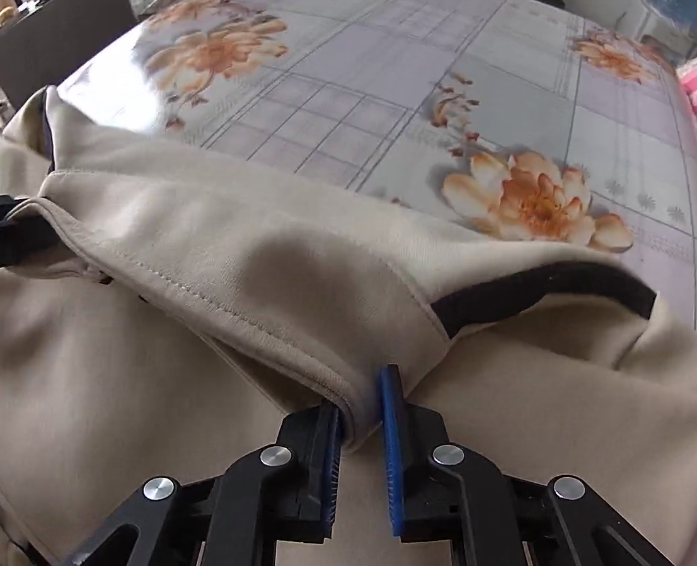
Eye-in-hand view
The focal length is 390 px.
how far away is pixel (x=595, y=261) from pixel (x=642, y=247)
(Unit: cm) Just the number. 7.9
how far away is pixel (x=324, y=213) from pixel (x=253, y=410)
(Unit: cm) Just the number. 8.3
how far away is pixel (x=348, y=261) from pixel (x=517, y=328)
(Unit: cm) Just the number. 6.9
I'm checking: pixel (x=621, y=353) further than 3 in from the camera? Yes.
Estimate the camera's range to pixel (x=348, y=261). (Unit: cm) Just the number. 12.9
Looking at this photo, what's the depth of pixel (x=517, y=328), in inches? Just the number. 5.4
